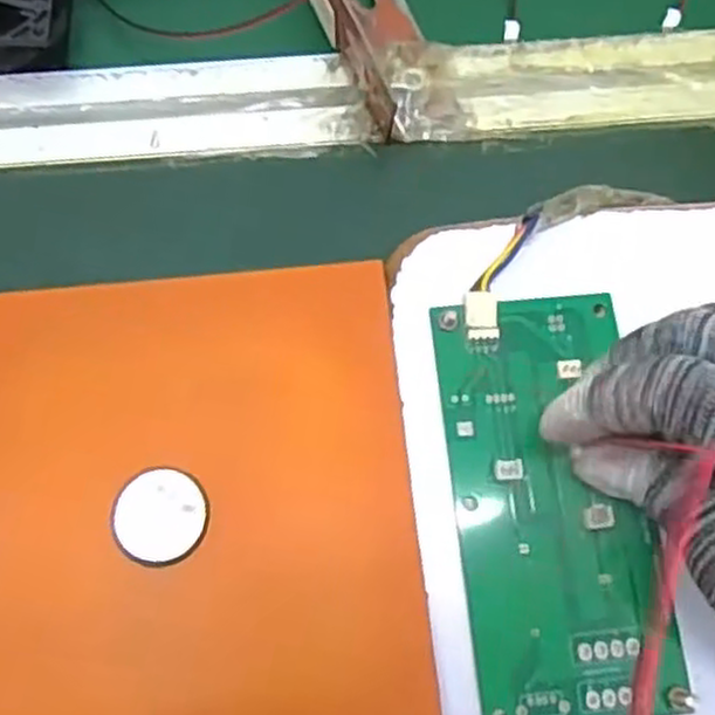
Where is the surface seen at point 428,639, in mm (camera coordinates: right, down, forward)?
(22, 87, 278)

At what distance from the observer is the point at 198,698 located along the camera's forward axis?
271mm

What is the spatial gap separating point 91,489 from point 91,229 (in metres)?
0.106

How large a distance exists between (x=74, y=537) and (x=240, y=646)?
62 mm

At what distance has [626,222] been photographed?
318 millimetres

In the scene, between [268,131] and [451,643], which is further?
[268,131]

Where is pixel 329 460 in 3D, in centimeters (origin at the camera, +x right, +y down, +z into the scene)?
(-0.9, 3.4, 29.1)

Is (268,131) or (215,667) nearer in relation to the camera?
(215,667)

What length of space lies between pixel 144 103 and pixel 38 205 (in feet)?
0.194

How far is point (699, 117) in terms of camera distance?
13.89 inches

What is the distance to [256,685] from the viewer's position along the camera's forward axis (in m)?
0.274

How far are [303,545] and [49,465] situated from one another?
85 millimetres

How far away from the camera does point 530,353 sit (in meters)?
0.302

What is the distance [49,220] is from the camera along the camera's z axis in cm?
32.8

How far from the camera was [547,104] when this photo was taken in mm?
348

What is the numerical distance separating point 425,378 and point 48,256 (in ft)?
0.498

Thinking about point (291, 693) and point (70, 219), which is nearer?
point (291, 693)

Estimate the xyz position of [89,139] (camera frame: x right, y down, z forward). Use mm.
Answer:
(-106, -86, 337)

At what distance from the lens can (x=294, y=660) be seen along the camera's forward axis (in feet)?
0.906

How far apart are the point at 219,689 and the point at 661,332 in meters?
0.171

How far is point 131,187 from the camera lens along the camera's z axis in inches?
13.04
